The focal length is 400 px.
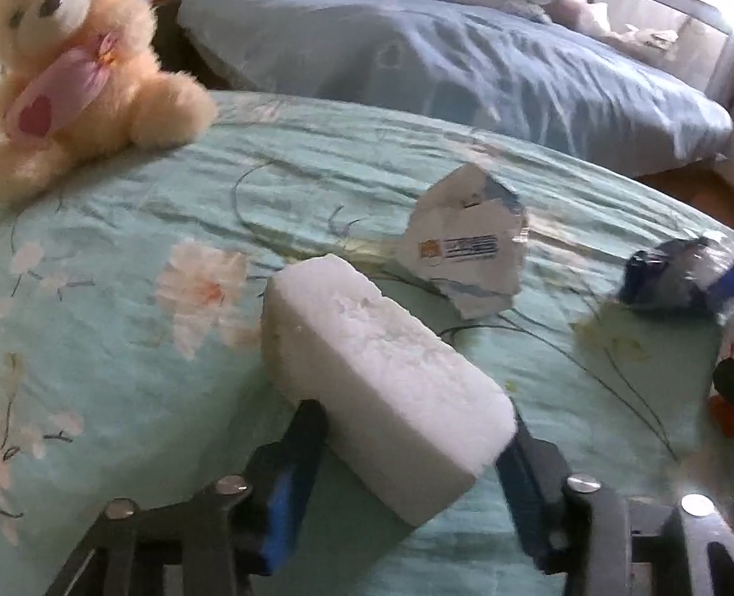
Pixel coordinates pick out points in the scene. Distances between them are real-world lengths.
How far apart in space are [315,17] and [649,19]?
73.11 inches

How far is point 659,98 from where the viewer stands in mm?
612

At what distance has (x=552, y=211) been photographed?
0.242 m

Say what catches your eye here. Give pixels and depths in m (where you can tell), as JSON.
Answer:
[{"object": "white foam block", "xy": [382, 375], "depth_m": 0.092}, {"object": "green floral bedspread", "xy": [143, 226], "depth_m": 0.202}, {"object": "cream teddy bear", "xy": [78, 51]}, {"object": "crumpled white wrapper", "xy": [470, 245], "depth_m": 0.163}, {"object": "blue sheet", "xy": [447, 57], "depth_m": 0.374}]

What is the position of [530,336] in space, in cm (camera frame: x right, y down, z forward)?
(7.3, 1.7, 17.0)

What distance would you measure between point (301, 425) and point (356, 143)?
0.229 metres

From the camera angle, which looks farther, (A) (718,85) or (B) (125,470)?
(A) (718,85)

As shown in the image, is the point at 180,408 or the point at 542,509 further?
the point at 180,408

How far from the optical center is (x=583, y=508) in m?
0.063

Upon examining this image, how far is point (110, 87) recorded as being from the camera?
213 millimetres

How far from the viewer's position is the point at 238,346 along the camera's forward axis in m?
0.155

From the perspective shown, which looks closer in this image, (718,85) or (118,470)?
(118,470)

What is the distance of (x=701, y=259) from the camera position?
164 millimetres

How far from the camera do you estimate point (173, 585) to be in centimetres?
8.9

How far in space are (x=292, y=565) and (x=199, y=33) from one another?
137.4cm

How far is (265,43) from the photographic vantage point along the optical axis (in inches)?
22.10

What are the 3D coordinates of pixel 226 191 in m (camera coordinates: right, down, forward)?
(-0.085, -0.064, 0.227)

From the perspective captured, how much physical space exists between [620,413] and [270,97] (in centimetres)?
36.9
